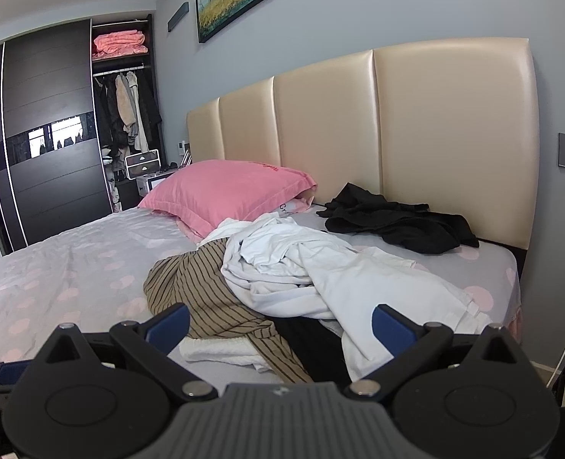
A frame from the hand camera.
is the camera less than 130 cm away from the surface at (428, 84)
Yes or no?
Yes.
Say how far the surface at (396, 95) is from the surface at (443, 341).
Approx. 79.9 cm.
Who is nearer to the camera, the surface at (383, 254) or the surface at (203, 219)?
The surface at (383, 254).
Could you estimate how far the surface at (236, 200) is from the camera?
Approx. 90.5 cm.
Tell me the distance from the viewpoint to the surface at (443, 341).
Approx. 7.4 cm.
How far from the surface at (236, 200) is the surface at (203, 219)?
Approx. 12.2 cm.
